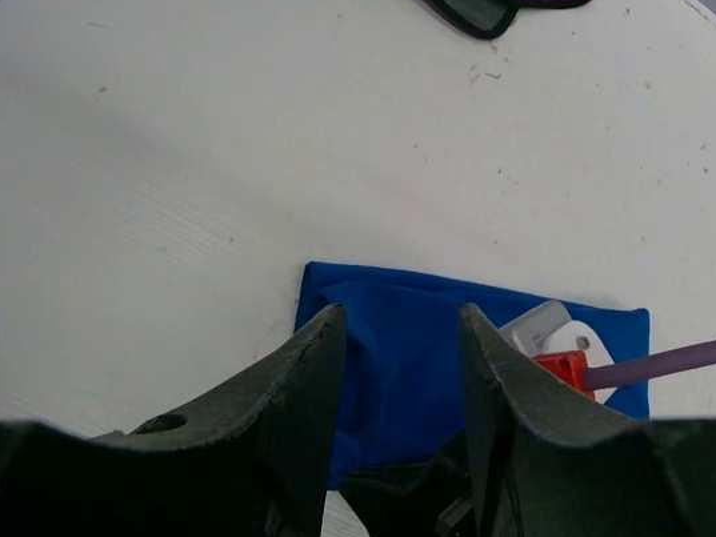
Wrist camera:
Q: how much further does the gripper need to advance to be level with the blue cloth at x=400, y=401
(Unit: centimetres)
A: Roughly 7.0 centimetres.
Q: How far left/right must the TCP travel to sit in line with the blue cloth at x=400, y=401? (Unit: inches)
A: Something like 0.5 inches left.
